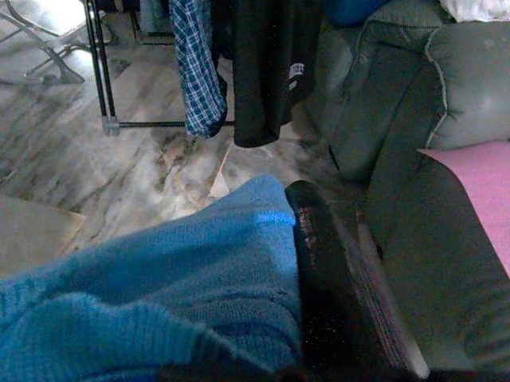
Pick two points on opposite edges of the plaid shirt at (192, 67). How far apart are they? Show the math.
Real span ≈ 6.2 cm
Edges: (178, 70), (214, 65)
Span in the image = √((214 − 178)² + (70 − 65)²) = 36 px
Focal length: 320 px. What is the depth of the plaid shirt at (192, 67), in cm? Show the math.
Distance from the camera = focal length × real span / span in the image = 320 × 6.2 / 36 = 55.1 cm
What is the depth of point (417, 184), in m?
0.633
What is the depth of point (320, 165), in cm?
114.6
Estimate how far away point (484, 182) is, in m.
0.503
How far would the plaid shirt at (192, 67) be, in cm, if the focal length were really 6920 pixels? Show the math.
Distance from the camera = focal length × real span / span in the image = 6920 × 6.2 / 36 = 1191.8 cm
